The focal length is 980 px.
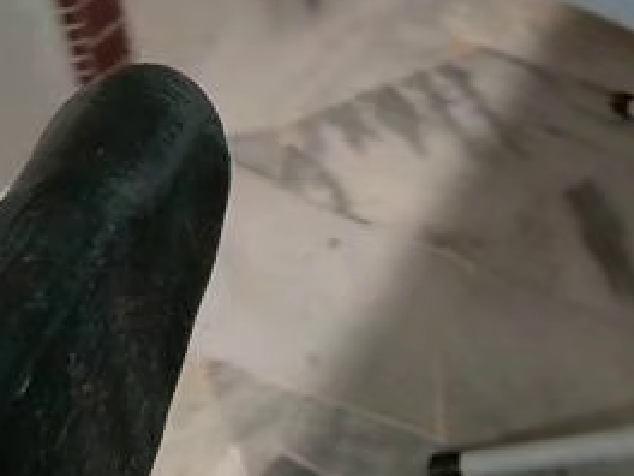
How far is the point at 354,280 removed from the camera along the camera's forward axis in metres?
0.954

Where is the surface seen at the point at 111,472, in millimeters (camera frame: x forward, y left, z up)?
(78, 15, -17)

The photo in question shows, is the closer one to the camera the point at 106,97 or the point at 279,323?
the point at 106,97

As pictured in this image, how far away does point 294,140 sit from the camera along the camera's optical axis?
103.8 cm

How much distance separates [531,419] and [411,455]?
0.370 feet

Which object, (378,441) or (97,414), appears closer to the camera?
(97,414)

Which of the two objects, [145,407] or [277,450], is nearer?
[145,407]

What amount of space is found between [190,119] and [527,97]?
102.6cm

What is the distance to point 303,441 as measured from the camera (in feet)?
2.928

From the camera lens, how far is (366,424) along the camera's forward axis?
895mm

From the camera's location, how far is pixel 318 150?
103.0cm

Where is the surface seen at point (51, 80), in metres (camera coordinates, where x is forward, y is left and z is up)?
(0.891, 0.234, 0.143)

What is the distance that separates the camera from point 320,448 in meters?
0.889

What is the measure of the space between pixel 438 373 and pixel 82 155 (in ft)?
2.786

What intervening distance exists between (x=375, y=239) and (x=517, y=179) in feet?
0.553

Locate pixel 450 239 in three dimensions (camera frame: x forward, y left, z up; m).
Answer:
(0.974, -0.132, 0.000)

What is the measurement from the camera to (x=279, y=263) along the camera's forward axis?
0.966m

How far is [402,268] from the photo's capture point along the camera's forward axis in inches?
37.79

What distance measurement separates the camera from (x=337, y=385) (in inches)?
35.84

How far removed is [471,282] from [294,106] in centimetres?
27.9

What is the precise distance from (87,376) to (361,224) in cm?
91.6
